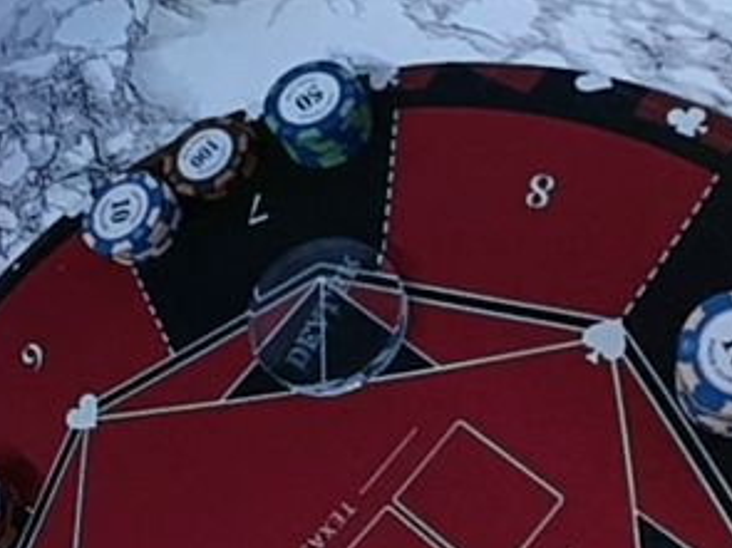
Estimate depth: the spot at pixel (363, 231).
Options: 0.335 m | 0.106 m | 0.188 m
0.335 m
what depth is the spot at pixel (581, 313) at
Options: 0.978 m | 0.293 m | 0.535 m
0.293 m
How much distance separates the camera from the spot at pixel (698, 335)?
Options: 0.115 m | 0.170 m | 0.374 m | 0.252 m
0.252 m
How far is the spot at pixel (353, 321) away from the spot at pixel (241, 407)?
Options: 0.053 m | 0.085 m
0.053 m
